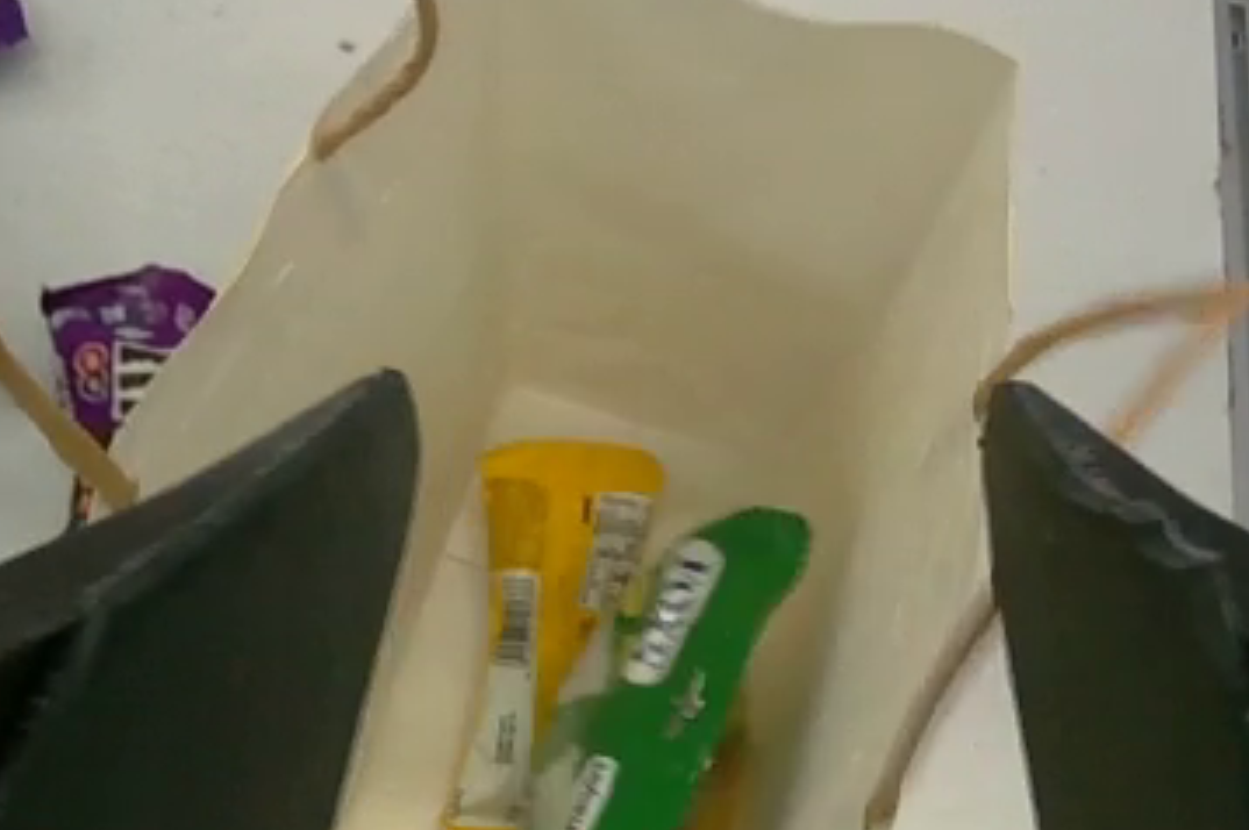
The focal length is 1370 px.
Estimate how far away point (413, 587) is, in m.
0.459
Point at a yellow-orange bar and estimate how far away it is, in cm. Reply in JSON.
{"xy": [532, 625], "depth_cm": 44.4}
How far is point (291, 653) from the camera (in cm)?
11.4
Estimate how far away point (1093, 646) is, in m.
0.107
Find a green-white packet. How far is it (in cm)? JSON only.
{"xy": [647, 765], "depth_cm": 37.9}
